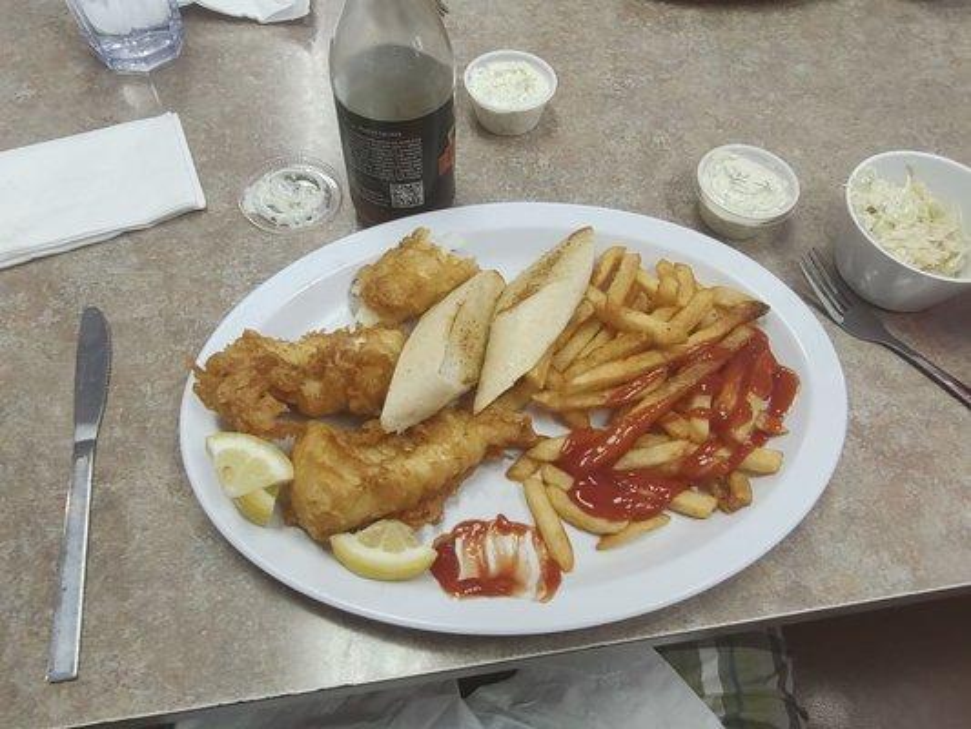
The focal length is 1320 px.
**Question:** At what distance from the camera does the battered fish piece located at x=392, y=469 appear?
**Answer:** 63.2 centimetres

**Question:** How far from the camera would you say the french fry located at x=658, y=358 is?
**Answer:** 68.0 centimetres

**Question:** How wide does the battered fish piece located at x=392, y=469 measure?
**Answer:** 5.2 centimetres

